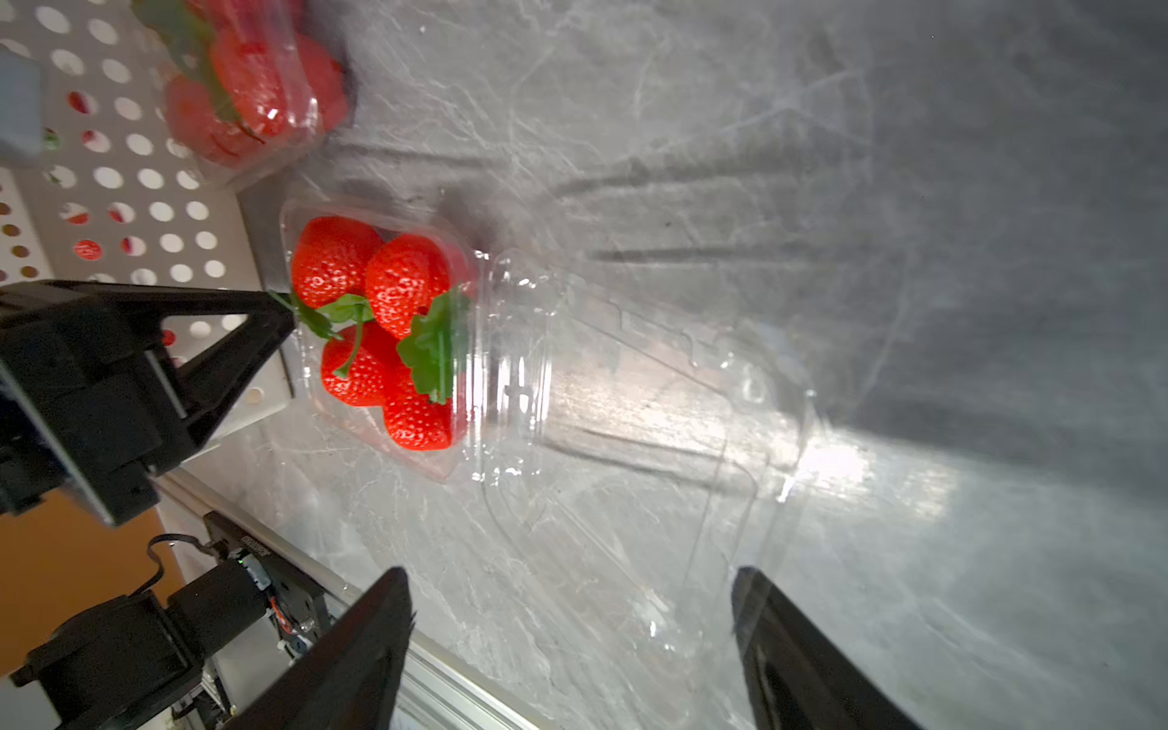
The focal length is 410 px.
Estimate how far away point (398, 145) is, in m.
0.170
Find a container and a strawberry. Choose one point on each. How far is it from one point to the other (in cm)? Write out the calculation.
Container: at (630, 444), depth ≈ 15.7 cm
Strawberry: at (338, 244), depth ≈ 16.5 cm
Offset in the image plane ≈ 13.8 cm
Depth offset = 16.5 - 15.7 = 0.8 cm
Total distance = √(offset in the image plane² + depth offset²) = √(13.8² + 0.8²) = 13.8 cm
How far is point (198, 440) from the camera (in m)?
0.158
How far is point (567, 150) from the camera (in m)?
0.136
